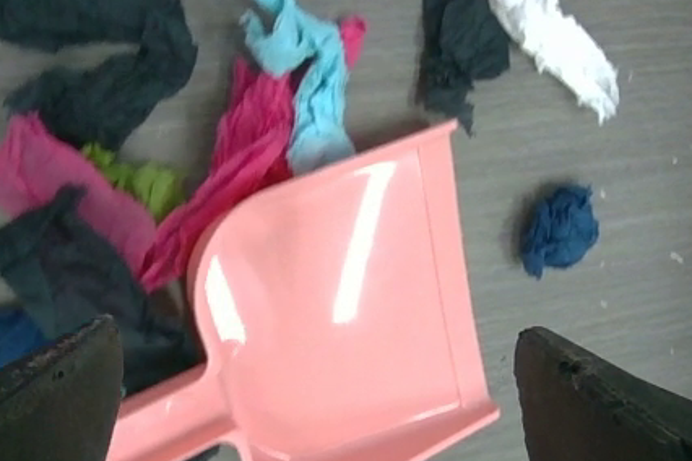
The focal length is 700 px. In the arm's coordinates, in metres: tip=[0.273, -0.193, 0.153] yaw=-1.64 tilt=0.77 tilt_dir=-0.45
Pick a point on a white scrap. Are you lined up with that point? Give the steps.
White scrap: at (544, 31)
Going straight down, the gripper lands at: (215, 259)
Offset right in the image ≈ 0.139 m
Offset up in the image ≈ 0.086 m
Image right, in the arm's axes = (cos(yaw), sin(yaw)) = (cos(-1.64), sin(-1.64)) = (-0.069, -0.998)
Image up, in the arm's axes = (-sin(yaw), cos(yaw)) = (0.998, -0.069)
Move = offset right × image right + offset up × image up = 0.139 × (-0.069, -0.998) + 0.086 × (0.998, -0.069) = (0.076, -0.145) m
Goal = tip + move = (0.273, -0.193) + (0.076, -0.145) = (0.349, -0.338) m
Distance to move = √(0.076² + (-0.145)²) = 0.164 m
Lined up (within 0.02 m)? 0.164 ≥ 0.02, so no
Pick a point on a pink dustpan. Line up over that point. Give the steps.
Pink dustpan: at (335, 388)
Going straight down, the gripper lands at: (215, 259)
Offset right in the image ≈ 0.056 m
Offset up in the image ≈ -0.065 m
Image right, in the arm's axes = (cos(yaw), sin(yaw)) = (cos(-1.64), sin(-1.64)) = (-0.069, -0.998)
Image up, in the arm's axes = (-sin(yaw), cos(yaw)) = (0.998, -0.069)
Move = offset right × image right + offset up × image up = 0.056 × (-0.069, -0.998) + (-0.065) × (0.998, -0.069) = (-0.069, -0.051) m
Goal = tip + move = (0.273, -0.193) + (-0.069, -0.051) = (0.204, -0.244) m
Distance to move = √((-0.069)² + (-0.051)²) = 0.086 m
Lined up before the move (within 0.02 m)? 0.086 ≥ 0.02, so no
